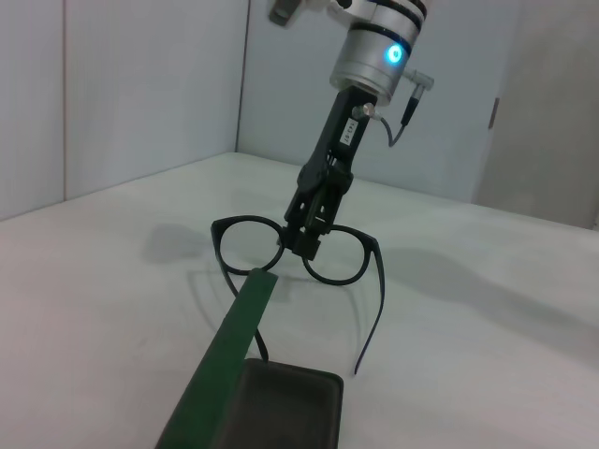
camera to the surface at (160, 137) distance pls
Depth: 74.5 cm.

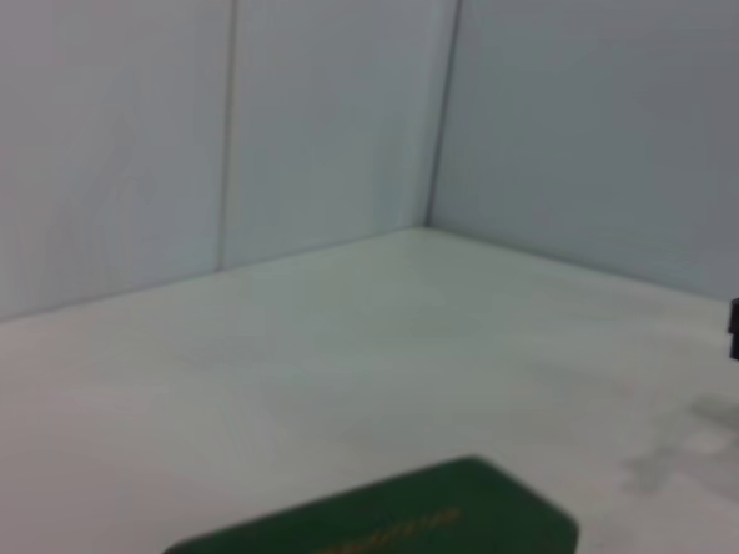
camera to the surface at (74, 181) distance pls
Depth: 51.7 cm.

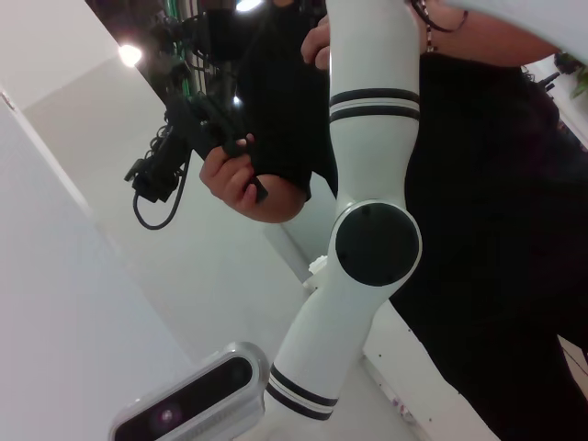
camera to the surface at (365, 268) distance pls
Depth: 34.1 cm.

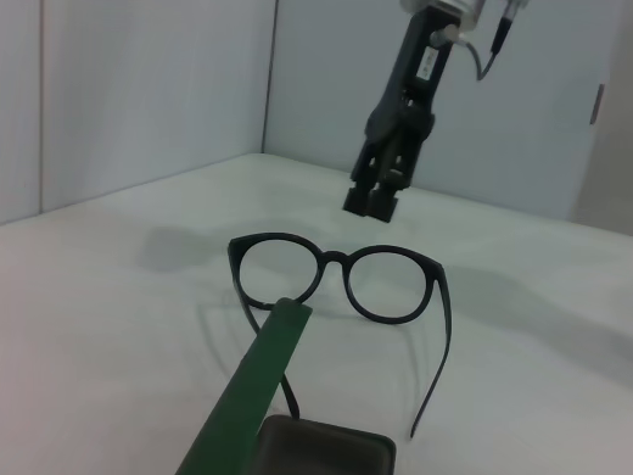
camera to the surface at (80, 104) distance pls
Depth: 63.1 cm.

